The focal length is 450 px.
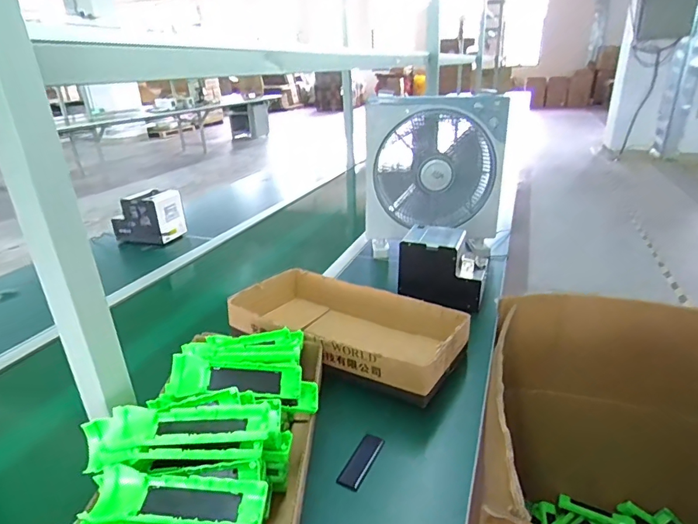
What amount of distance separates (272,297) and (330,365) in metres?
0.251

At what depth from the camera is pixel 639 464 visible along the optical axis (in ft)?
3.670

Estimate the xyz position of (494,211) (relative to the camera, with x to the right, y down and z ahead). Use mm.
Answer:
(404, -141, 1243)

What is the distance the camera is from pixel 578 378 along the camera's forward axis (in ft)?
3.417

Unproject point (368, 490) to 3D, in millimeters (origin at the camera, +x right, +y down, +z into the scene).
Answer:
(28, 325, 637)

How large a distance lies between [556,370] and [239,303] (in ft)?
2.461

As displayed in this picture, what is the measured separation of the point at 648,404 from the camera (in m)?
1.001

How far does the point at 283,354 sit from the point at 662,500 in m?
1.134

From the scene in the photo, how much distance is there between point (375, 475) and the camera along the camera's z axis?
64.5cm

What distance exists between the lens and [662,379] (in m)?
0.937

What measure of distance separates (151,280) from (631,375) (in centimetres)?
113.4

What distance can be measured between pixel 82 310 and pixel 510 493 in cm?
53.3

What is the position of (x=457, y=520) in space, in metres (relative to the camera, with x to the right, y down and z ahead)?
(0.152, 0.363, 0.628)

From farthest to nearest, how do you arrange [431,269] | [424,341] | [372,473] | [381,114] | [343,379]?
[381,114] > [431,269] > [424,341] > [343,379] > [372,473]

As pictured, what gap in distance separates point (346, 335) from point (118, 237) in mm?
938

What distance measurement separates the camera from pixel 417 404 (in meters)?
0.686

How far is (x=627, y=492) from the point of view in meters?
1.184

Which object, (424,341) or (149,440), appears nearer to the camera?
(149,440)

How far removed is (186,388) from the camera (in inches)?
22.32

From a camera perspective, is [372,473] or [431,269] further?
[431,269]

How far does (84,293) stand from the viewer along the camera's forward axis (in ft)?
1.562

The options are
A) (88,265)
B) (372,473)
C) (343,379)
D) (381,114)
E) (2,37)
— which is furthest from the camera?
(381,114)

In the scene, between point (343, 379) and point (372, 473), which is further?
point (343, 379)
